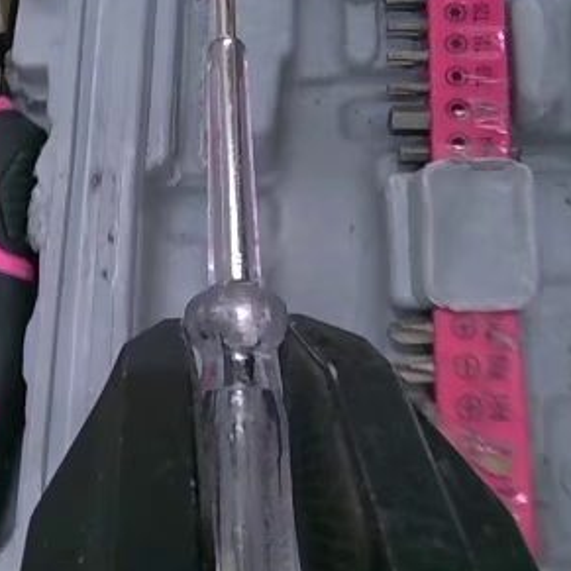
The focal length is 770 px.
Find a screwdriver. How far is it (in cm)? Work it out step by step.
Position in the image: (234, 322)
Edge pixels: (185, 328), (286, 323)
Apparent size = √((286 - 185)² + (328 - 323)²) = 101 px
Real size ≈ 1.2 cm
Depth = focal length · real size / apparent size = 770 · 1.2 / 101 = 9.1 cm
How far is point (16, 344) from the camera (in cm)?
15.9
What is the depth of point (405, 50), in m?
0.172
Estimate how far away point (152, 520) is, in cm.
6.1
